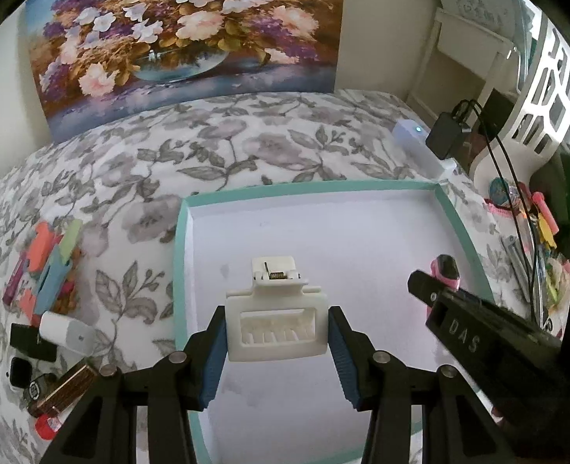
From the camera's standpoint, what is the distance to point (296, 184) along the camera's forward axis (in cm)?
22.0

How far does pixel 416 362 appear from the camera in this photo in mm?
165

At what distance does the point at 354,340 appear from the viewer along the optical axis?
8.7cm

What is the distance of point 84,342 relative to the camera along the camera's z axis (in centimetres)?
13.4

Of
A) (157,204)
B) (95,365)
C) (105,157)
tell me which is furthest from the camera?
(105,157)

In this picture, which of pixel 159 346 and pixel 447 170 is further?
pixel 447 170

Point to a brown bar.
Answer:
(64, 390)

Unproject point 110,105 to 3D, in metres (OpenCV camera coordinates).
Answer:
(-0.318, -0.244, 0.310)

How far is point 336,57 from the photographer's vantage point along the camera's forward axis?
1.159 ft

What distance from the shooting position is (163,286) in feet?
0.61

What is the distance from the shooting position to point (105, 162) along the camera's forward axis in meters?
0.27

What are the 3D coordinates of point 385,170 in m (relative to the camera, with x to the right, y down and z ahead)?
(0.134, -0.084, 0.294)

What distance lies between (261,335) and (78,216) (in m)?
0.28

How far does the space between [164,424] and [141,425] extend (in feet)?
0.50

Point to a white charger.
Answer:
(66,332)

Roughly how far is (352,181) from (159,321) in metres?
0.22

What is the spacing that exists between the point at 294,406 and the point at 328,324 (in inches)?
3.55

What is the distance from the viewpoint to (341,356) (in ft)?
0.29

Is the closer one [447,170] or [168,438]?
[168,438]
